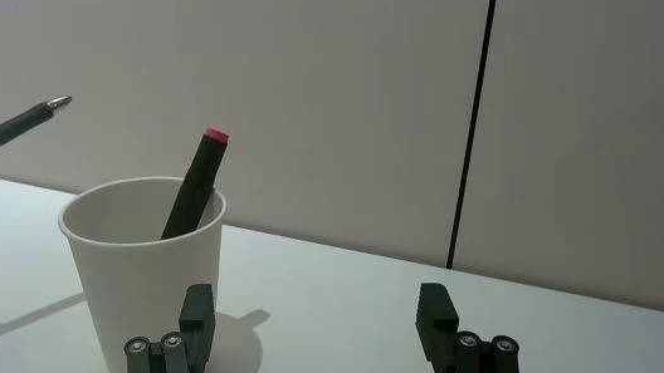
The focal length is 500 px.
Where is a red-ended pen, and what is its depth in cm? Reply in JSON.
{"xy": [200, 176], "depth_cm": 28.3}
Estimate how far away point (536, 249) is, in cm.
41.0
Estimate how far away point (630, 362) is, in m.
0.33
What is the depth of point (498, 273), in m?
0.43
